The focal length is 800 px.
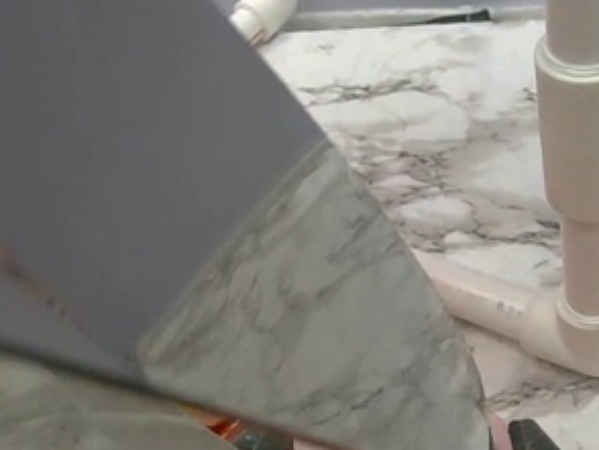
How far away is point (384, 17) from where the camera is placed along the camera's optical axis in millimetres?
635

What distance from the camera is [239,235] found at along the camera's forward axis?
75 millimetres

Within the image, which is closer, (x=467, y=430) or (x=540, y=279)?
(x=467, y=430)

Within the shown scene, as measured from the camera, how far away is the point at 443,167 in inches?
19.37

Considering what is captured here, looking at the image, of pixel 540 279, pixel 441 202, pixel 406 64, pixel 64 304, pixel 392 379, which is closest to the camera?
pixel 64 304

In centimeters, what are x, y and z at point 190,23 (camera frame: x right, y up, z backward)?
(-0.9, 1.6, -7.0)

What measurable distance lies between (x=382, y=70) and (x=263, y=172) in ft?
1.709

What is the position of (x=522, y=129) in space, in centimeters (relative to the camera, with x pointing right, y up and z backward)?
(13.8, 6.0, -49.3)

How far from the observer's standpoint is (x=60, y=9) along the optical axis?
0.062m

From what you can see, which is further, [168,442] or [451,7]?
[451,7]

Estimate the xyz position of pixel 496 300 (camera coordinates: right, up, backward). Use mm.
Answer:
(94, -35, -374)

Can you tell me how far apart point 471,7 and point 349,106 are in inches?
5.19

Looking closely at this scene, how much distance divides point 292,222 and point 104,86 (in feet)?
0.073

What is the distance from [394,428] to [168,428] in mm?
27

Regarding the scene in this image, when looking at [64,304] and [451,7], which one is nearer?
[64,304]

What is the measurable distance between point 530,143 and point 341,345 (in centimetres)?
42.5

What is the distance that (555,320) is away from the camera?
0.347 metres

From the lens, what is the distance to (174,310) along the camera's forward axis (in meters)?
0.070

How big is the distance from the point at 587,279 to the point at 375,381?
0.242m

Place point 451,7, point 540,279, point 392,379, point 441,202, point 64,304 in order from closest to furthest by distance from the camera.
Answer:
point 64,304 < point 392,379 < point 540,279 < point 441,202 < point 451,7

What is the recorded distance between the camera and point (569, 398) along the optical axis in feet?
1.158

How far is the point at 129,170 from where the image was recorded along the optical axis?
0.219 feet

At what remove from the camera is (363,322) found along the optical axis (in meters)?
0.087
